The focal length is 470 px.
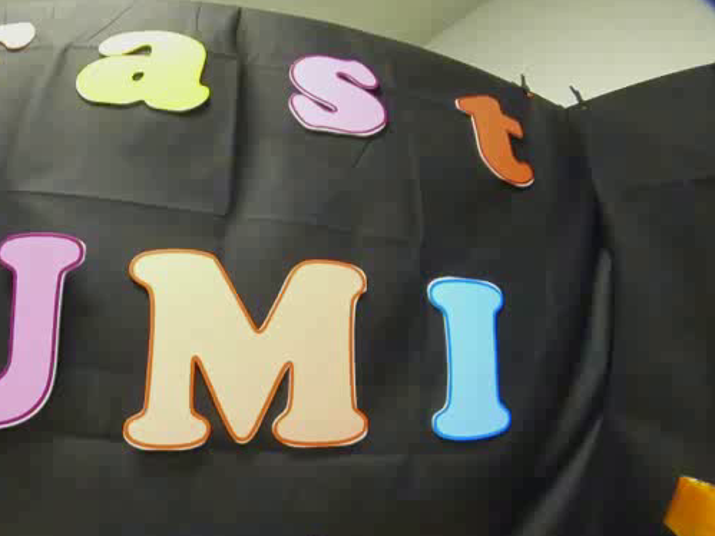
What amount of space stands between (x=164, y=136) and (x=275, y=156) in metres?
0.180

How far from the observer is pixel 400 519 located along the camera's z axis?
1.926ft

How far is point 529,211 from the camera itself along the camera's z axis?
85.6cm

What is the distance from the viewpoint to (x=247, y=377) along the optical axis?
0.558 meters

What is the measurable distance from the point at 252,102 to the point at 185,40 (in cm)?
22.1

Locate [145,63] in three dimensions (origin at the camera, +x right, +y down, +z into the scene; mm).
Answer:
(-337, -449, 710)

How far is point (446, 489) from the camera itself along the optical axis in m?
0.627

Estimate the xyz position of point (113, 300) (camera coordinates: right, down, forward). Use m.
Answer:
(-0.310, 0.040, 0.526)

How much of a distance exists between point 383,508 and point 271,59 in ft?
2.932

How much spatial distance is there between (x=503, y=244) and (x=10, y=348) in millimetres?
799

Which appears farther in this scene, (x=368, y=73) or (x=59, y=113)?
(x=368, y=73)

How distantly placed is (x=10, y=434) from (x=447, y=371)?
24.77 inches

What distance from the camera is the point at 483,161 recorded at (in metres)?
0.869

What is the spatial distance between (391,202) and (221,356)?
1.305ft

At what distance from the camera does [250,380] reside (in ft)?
1.833

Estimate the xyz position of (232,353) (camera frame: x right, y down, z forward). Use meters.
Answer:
(-0.159, 0.124, 0.561)

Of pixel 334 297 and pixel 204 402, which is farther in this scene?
pixel 334 297

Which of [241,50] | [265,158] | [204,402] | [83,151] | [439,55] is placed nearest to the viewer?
[204,402]

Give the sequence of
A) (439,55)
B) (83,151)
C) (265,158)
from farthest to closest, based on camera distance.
1. (439,55)
2. (265,158)
3. (83,151)

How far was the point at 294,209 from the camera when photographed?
2.260 feet

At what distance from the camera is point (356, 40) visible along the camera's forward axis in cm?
90.7

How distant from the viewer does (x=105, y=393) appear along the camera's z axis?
0.483 meters

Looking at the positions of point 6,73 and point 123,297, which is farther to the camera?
point 6,73
